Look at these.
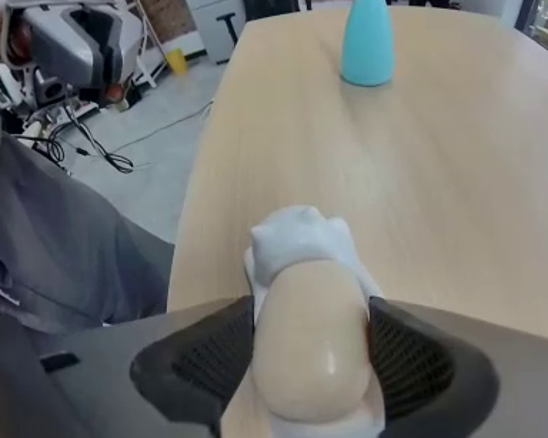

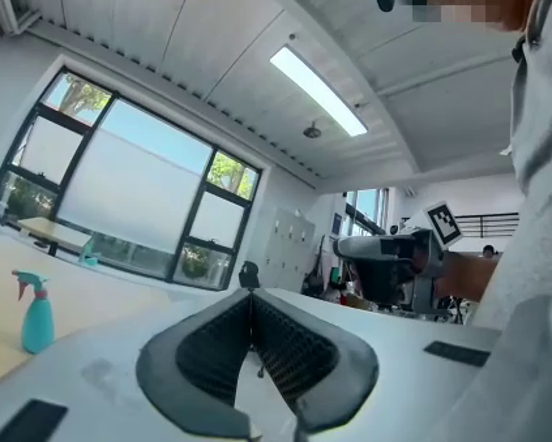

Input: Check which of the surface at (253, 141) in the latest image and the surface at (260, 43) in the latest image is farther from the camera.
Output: the surface at (253, 141) in the latest image
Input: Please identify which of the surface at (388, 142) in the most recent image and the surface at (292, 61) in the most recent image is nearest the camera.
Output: the surface at (292, 61) in the most recent image
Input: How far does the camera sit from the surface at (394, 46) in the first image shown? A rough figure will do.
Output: 0.32 m
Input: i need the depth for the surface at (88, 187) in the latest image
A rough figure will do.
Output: 1.78 m
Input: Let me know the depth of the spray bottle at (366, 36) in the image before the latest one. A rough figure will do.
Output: 0.21 m
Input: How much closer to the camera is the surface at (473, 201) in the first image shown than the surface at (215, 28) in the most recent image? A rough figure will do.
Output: 1.05 m
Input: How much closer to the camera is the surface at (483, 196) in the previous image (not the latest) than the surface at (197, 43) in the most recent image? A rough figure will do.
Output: 1.22 m
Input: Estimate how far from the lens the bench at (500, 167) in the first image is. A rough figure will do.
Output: 0.16 m
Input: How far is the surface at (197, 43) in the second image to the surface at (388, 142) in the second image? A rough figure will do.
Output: 2.54 m
